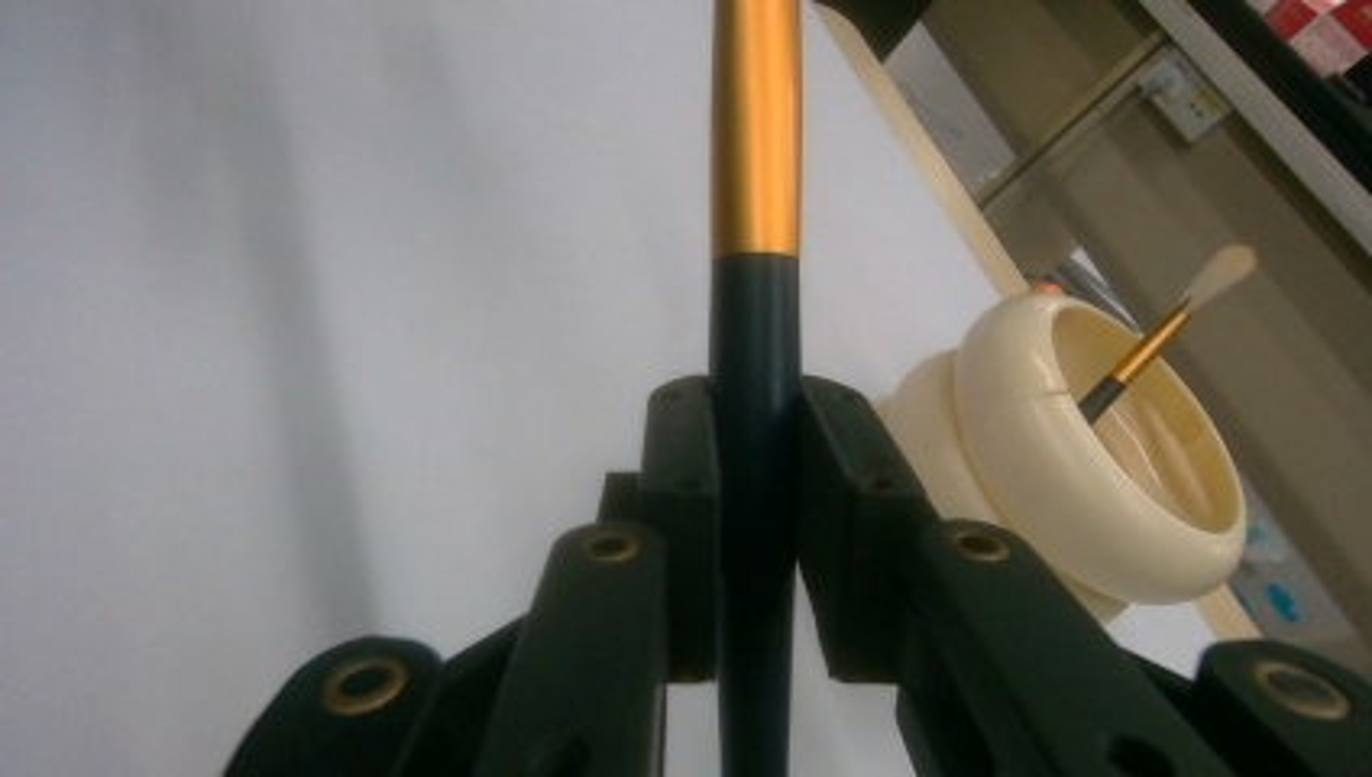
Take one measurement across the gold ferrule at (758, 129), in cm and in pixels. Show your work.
Actual size ~ 1.0 cm
Opposite edges: (713, 129), (797, 129)
Size in pixels = 797 - 713 = 84 px
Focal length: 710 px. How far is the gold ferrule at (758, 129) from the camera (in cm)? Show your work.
Depth = focal length * actual size / size in pixels = 710 * 1.0 / 84 = 8.5 cm
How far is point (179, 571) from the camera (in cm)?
15.6
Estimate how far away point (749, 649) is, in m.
0.090
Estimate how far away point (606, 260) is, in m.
0.280
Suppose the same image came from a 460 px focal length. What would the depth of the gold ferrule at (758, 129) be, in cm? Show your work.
Depth = focal length * actual size / size in pixels = 460 * 1.0 / 84 = 5.5 cm
